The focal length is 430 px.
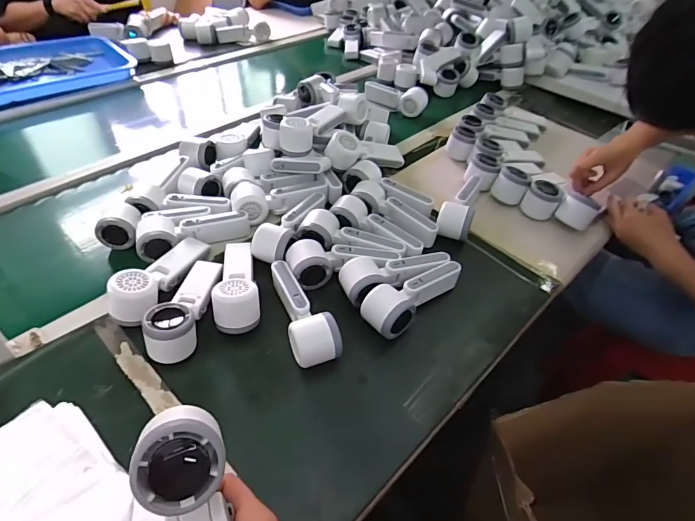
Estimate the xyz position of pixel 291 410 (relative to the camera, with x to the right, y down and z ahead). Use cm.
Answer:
(-6.6, 17.7, 51.0)

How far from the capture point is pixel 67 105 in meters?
1.039

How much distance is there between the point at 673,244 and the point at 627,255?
16.3 cm

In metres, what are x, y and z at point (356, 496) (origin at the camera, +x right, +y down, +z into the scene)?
(0.009, 0.243, 0.445)

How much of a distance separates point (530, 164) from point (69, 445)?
871mm

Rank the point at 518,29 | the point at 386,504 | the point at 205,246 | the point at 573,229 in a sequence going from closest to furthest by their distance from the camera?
the point at 386,504 → the point at 205,246 → the point at 573,229 → the point at 518,29

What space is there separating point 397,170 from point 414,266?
0.311m

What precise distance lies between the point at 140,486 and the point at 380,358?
0.339m

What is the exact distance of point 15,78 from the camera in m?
1.090

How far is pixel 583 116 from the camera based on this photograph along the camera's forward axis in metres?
1.110

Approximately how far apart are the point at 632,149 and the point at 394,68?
643mm

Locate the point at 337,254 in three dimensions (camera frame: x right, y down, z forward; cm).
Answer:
(-1.5, -0.9, 63.5)

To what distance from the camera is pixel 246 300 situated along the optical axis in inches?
21.92

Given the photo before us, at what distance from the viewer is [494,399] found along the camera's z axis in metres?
1.228

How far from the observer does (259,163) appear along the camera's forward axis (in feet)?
2.567

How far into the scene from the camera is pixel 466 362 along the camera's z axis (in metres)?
0.562

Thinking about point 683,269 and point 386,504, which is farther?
point 683,269

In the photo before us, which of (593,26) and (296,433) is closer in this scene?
(296,433)

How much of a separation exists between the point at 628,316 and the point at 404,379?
2.093 ft

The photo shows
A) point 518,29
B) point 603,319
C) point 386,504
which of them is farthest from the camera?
point 518,29

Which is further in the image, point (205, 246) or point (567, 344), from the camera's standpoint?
point (567, 344)

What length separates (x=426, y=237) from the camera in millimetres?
694

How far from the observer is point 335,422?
0.502 meters
